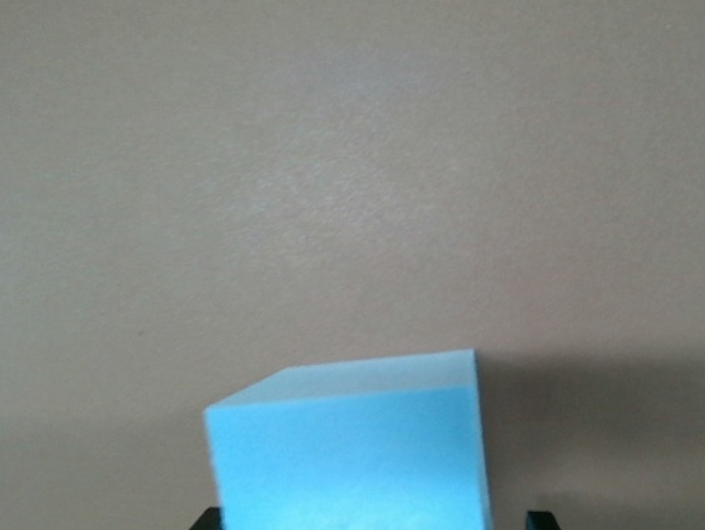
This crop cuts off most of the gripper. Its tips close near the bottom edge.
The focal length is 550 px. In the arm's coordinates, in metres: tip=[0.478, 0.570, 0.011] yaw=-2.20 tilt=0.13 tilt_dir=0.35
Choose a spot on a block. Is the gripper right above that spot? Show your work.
Block: pixel (356, 523)
Going straight down, the gripper lands at: (384, 526)
Gap right in the picture ≈ 0.000 m
Gap up in the picture ≈ 0.019 m
Picture right, in the arm's axes = (cos(yaw), sin(yaw)) = (cos(-2.20), sin(-2.20)) = (-0.589, -0.808)
Picture up, in the arm's axes = (-sin(yaw), cos(yaw)) = (0.808, -0.589)
Move = gap right × picture right + gap up × picture up = 0.000 × (-0.589, -0.808) + 0.019 × (0.808, -0.589) = (0.015, -0.011) m
New position = tip + move = (0.478, 0.570) + (0.015, -0.011) = (0.493, 0.559) m
Length of the move = √(0.015² + (-0.011)²) = 0.019 m
Lined up (within 0.02 m)? 0.019 < 0.02, so yes
